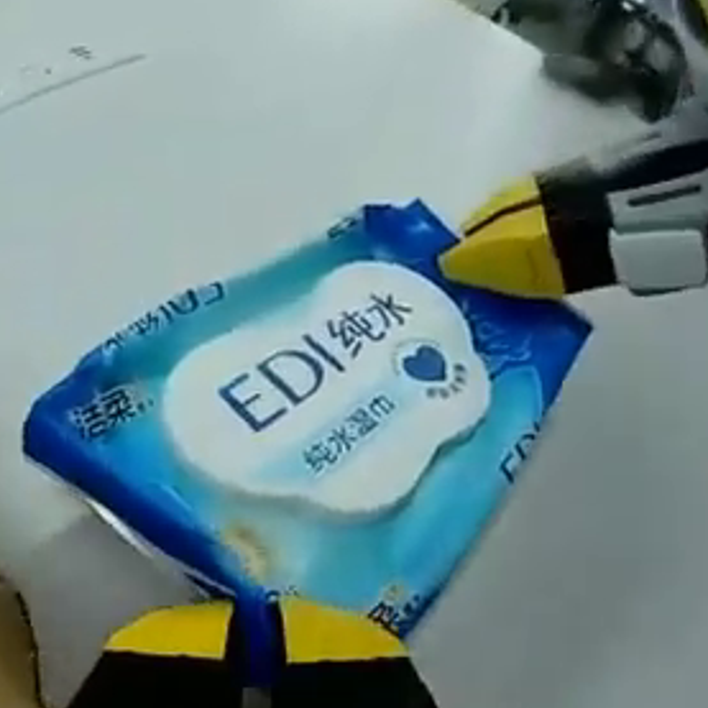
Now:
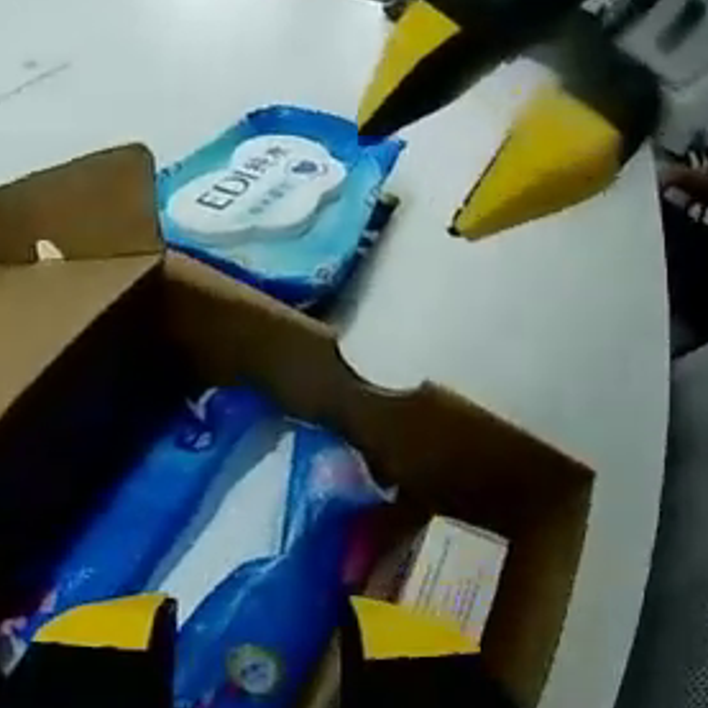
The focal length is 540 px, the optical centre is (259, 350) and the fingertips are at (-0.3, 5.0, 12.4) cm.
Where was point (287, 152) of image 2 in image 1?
[404, 315]
